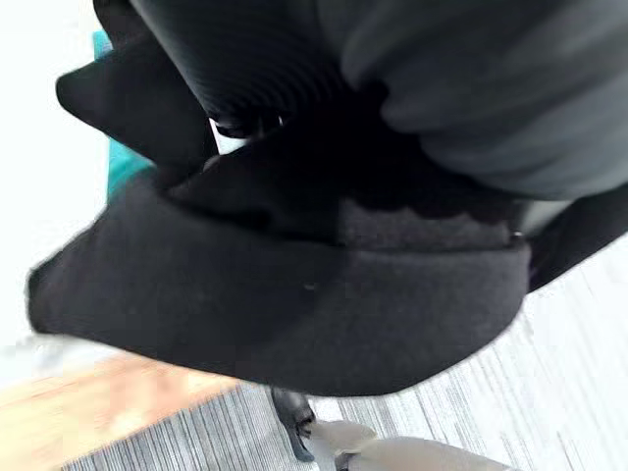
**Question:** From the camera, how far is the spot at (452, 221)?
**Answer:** I'd estimate 6.4cm.

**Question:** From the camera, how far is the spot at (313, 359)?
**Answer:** I'd estimate 6.7cm.

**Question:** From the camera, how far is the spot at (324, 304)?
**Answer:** I'd estimate 6.5cm.

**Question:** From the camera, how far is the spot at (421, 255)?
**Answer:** I'd estimate 6.2cm.

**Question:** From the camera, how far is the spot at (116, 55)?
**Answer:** I'd estimate 9.1cm.

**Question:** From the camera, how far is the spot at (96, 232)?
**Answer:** I'd estimate 8.0cm.

